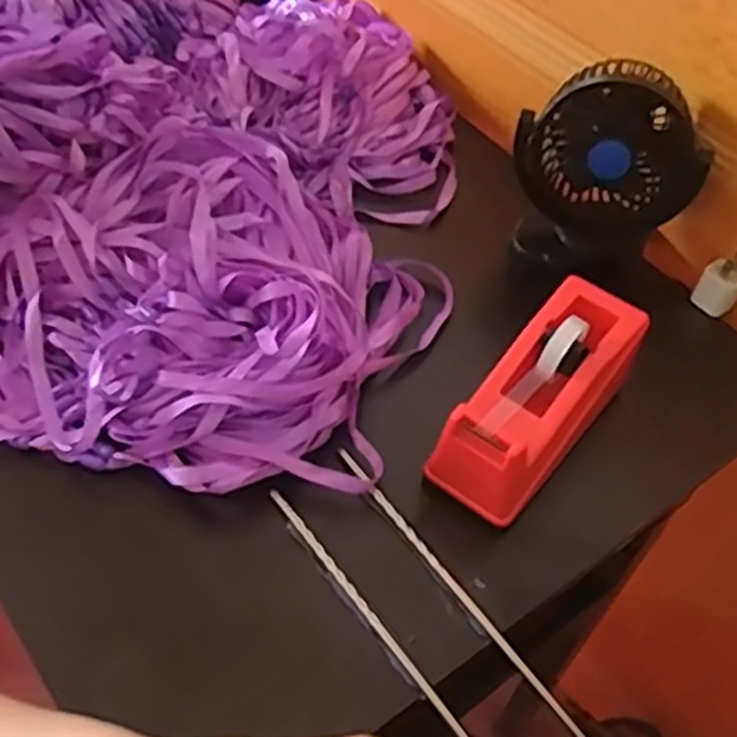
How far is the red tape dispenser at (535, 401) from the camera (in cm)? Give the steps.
Edges: (619, 297), (455, 499)
Physical size ≈ 15.7 cm
Size in pixels = √((619 − 455)² + (499 − 297)²) = 260 px
Focal length ≈ 820 px
Distance from the camera = focal length × physical size / size in pixels = 820 × 15.7 / 260 = 49.5 cm
